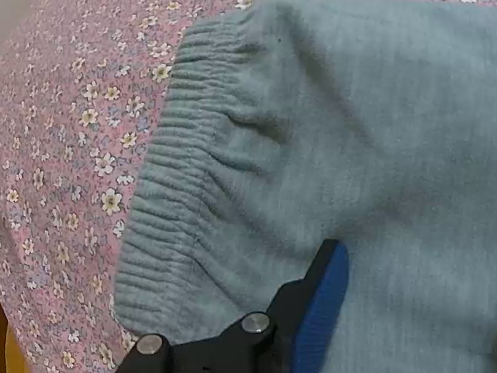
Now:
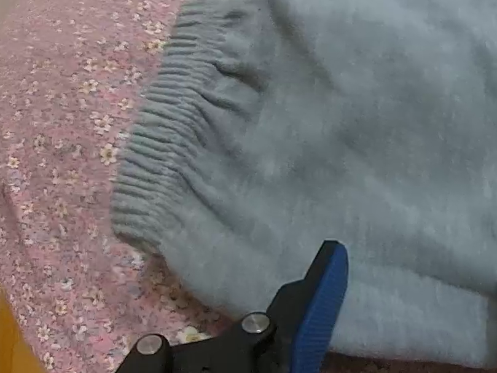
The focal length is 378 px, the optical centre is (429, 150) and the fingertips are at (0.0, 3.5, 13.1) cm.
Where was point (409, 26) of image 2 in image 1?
[460, 63]
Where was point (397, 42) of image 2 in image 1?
[446, 85]
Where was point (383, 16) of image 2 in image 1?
[428, 51]
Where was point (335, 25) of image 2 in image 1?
[373, 66]
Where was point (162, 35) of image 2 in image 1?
[168, 59]
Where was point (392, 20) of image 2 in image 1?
[439, 56]
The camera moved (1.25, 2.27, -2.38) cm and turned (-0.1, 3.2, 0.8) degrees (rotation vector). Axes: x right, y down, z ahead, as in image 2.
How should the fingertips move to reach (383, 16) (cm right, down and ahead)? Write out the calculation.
In image 1: (428, 51)
Lens distortion: too large to triangulate
Depth ≈ 15.2 cm
Right of the camera ≈ -2.0 cm
Down from the camera ≈ -5.7 cm
From the fingertips = (right, down, depth) - fingertips = (-2.0, -5.7, 15.2) - (0.0, 3.5, 13.1) = (-2.0, -9.2, 2.1) cm
Between the fingers? no
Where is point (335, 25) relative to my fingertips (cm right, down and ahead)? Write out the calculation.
In image 1: (373, 66)
Lens distortion: too large to triangulate
Depth ≈ 14.6 cm
Right of the camera ≈ -3.9 cm
Down from the camera ≈ -5.1 cm
From the fingertips = (right, down, depth) - fingertips = (-3.9, -5.1, 14.6) - (0.0, 3.5, 13.1) = (-3.9, -8.6, 1.5) cm
Between the fingers? no
